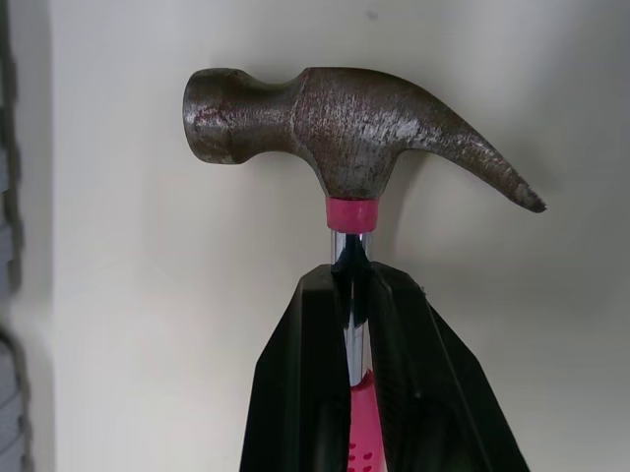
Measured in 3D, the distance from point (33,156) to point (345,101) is 9.7 cm.
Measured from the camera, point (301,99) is 8.0 cm away.
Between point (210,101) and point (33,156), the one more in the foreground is point (210,101).
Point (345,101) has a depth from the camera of 7.8 cm.
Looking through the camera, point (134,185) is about 11.1 cm away.
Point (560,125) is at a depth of 8.4 cm.
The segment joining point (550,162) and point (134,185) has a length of 10.8 cm.
